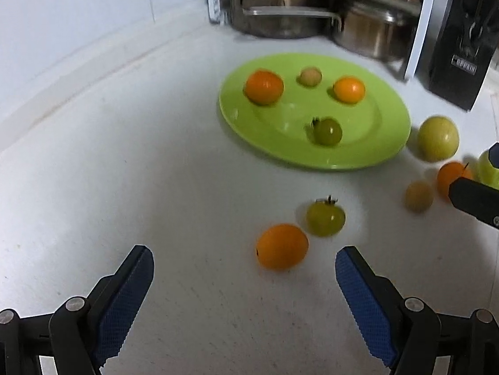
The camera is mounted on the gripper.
If this photo were cut into a left photo and a right photo, which one, right or left, would the green plate at pixel column 389, row 137 mostly fit into?
1) right
2) left
1
After mirroring the image left-to-right, is the green tomato at pixel column 325, row 217 on the right or left side?
1) left
2) right
1
